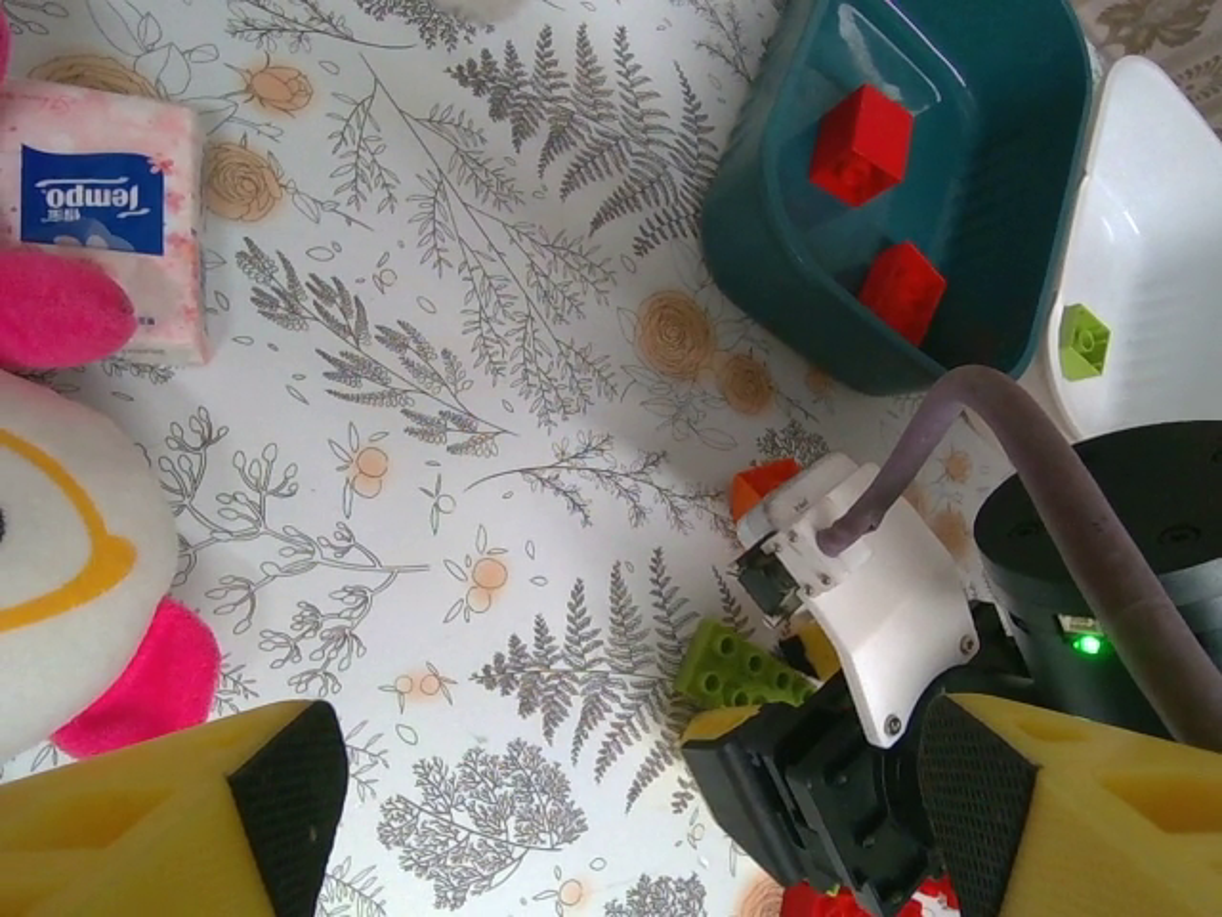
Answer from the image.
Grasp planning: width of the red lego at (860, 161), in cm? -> About 4.4 cm, judging by the image.
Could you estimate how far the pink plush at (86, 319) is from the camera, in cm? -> 17.5 cm.
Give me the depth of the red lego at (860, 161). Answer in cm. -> 34.5 cm from the camera.
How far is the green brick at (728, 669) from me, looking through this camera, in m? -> Somewhere near 0.302 m.
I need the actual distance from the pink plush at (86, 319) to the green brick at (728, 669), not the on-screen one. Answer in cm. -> Around 24.4 cm.
